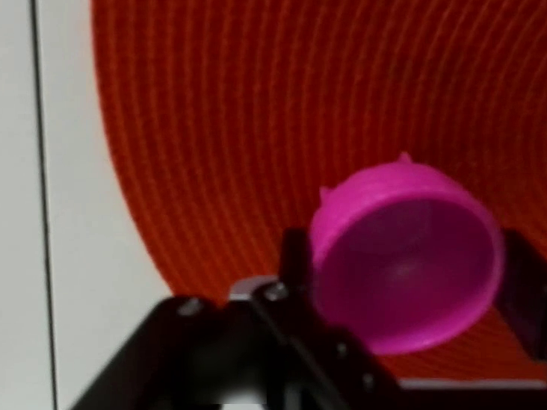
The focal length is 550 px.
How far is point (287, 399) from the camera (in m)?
0.105
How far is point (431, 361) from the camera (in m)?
0.225
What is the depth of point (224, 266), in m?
0.188
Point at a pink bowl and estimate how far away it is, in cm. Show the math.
Location: (406, 235)
Endpoints: (368, 168), (437, 344)
Size in the image = sqrt((437 - 368)**2 + (344 - 168)**2) = 189 px
Real size ~ 5.9 cm
Distance from the camera = focal length * real size / size in the image = 550 * 5.9 / 189 = 17.2 cm
